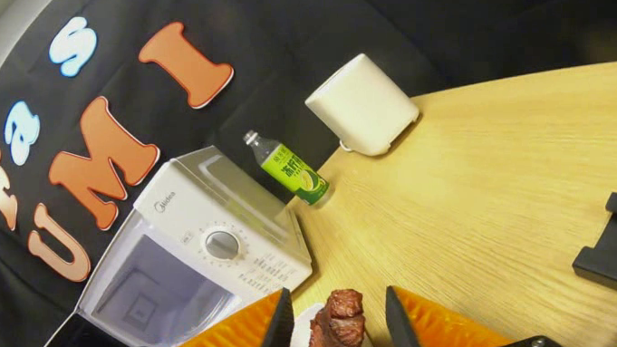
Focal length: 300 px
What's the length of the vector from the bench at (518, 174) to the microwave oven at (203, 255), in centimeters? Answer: 34.9
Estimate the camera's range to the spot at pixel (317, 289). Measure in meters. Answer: 0.337
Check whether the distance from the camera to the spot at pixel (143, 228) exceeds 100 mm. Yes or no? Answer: yes
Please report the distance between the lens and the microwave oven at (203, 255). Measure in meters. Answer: 0.317
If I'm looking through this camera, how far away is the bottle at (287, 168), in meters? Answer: 0.519
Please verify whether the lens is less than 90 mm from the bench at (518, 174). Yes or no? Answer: no
